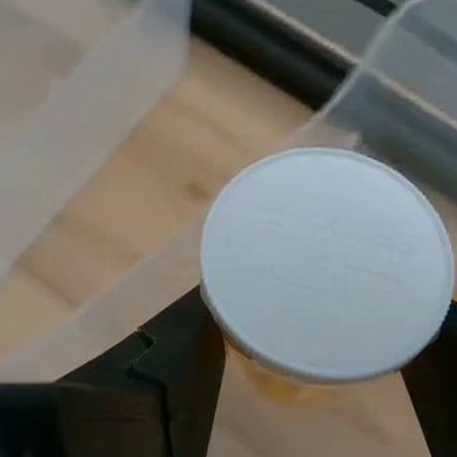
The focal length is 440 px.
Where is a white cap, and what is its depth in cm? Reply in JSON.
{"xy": [327, 266], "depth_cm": 7.8}
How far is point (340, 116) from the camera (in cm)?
20.9
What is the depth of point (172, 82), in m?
0.20
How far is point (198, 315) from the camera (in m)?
0.08
